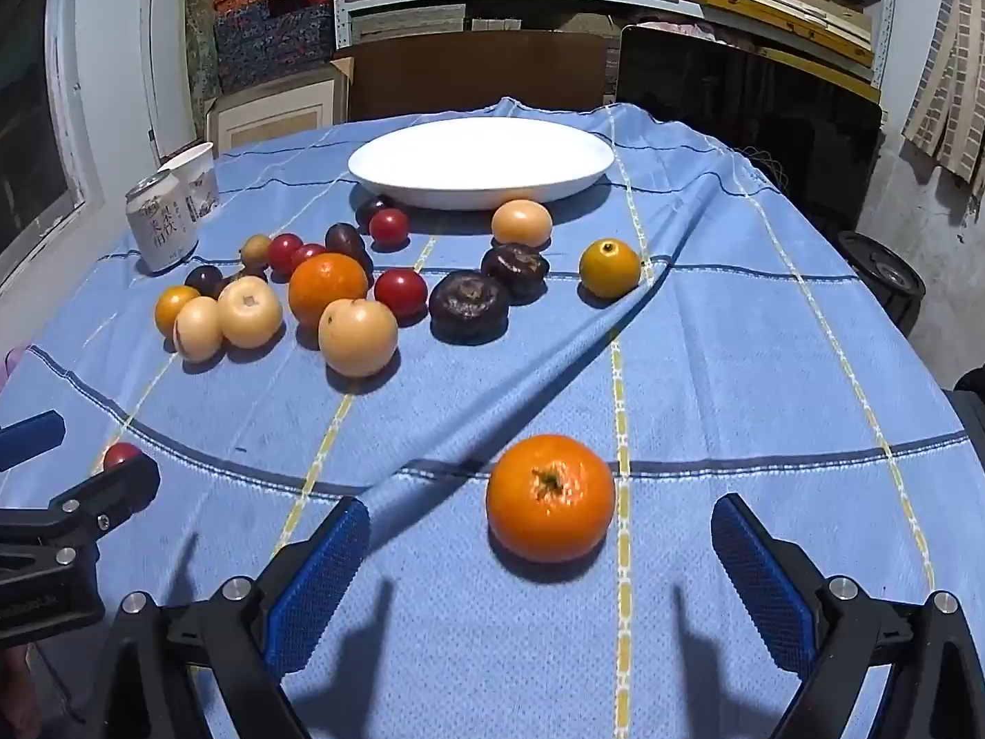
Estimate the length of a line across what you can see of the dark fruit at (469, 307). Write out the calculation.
Actual size ≈ 4.3 cm
Endpoints: (428, 307), (509, 307)
Size in the image = 509 - 428 = 81 px
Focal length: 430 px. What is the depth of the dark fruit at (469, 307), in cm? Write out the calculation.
Distance = focal length × actual size / size in the image = 430 × 4.3 / 81 = 22.8 cm
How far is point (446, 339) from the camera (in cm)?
22.7
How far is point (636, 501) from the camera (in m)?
0.17
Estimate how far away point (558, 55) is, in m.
1.04
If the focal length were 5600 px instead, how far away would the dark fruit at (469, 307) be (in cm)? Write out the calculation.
Distance = focal length × actual size / size in the image = 5600 × 4.3 / 81 = 297.3 cm
